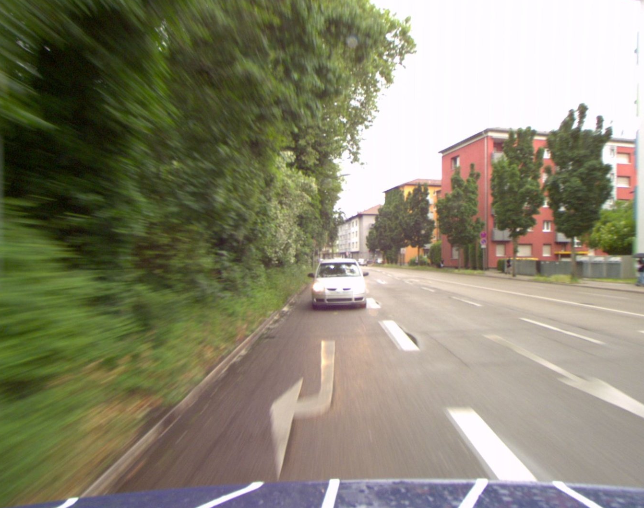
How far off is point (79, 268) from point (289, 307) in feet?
34.1

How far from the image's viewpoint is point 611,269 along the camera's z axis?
29574 mm

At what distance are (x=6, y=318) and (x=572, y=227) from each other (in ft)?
89.1

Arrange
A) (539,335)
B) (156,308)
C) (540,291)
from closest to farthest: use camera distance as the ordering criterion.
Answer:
1. (156,308)
2. (539,335)
3. (540,291)

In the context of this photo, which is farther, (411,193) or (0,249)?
(411,193)

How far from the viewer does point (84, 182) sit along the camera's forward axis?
15.3ft

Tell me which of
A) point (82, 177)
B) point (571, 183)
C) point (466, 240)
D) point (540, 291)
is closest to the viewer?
point (82, 177)

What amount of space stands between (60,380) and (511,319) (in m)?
10.3

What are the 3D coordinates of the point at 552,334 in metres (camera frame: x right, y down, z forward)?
(4.65, 1.63, 8.60)

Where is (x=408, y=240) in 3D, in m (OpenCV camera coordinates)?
(13.77, -2.04, 68.89)

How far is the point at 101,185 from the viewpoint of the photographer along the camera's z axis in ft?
15.4

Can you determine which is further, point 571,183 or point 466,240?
point 466,240

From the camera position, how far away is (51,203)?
448 cm

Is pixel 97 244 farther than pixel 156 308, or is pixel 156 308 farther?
pixel 156 308

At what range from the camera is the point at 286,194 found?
49.2 feet

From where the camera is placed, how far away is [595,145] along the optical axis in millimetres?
24424

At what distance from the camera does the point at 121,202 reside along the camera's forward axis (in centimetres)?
484

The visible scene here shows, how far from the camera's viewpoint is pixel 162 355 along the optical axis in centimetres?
555

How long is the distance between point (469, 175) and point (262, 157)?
144 feet

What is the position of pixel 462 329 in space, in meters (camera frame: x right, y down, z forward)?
(3.13, 1.68, 9.53)

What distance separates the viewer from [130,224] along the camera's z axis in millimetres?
4869

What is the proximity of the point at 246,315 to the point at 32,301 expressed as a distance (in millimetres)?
6680

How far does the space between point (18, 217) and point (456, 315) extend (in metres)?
10.0
